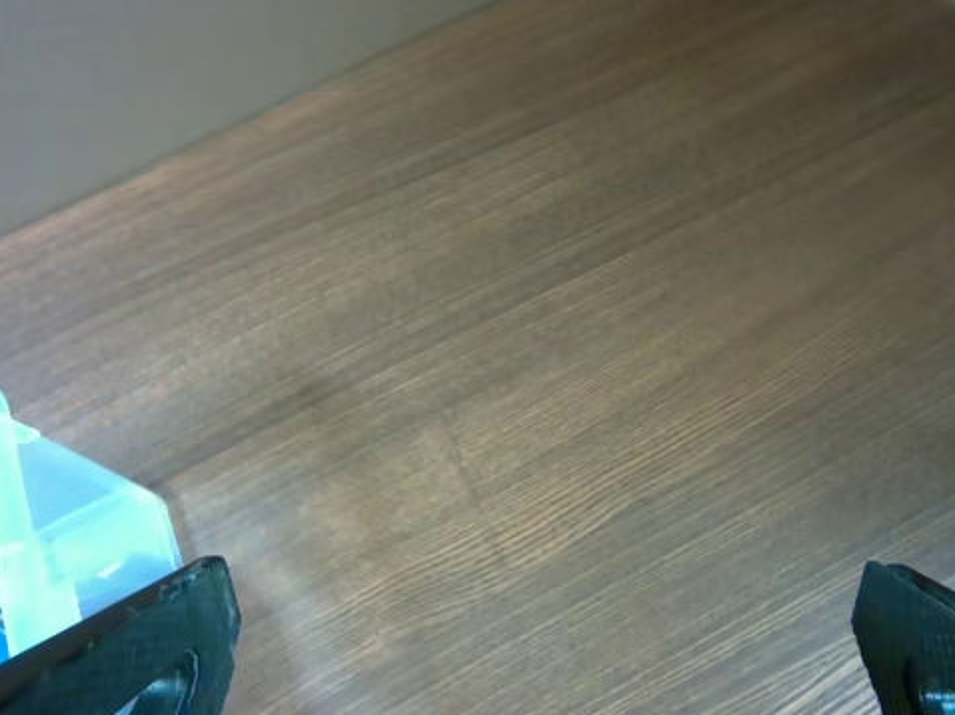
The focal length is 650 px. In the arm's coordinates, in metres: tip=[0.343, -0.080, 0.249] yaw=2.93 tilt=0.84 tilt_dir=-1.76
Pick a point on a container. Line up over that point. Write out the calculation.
Container: at (18, 558)
Going straight down, the gripper lands at: (579, 622)
Gap right in the picture ≈ -0.197 m
Gap up in the picture ≈ 0.018 m
Picture right, in the arm's axes = (cos(yaw), sin(yaw)) = (cos(2.93), sin(2.93)) = (-0.978, 0.210)
Picture up, in the arm's axes = (-sin(yaw), cos(yaw)) = (-0.210, -0.978)
Move = gap right × picture right + gap up × picture up = -0.197 × (-0.978, 0.210) + 0.018 × (-0.210, -0.978) = (0.189, -0.059) m
New position = tip + move = (0.343, -0.080) + (0.189, -0.059) = (0.532, -0.139) m
Length of the move = √(0.189² + (-0.059)²) = 0.198 m
Already lined up (within 0.02 m)? 0.198 ≥ 0.02, so no
